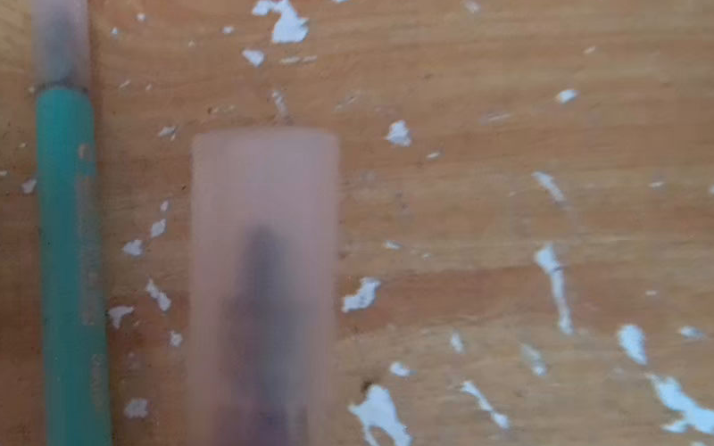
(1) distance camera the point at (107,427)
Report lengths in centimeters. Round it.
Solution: approx. 13 centimeters
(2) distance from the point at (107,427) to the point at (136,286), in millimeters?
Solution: approx. 35 millimeters
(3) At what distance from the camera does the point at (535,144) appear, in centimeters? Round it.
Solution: approx. 18 centimeters
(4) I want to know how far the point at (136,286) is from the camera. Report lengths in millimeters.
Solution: approx. 151 millimeters
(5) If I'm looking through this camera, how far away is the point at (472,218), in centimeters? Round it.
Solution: approx. 18 centimeters
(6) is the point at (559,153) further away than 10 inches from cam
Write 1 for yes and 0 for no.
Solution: 0
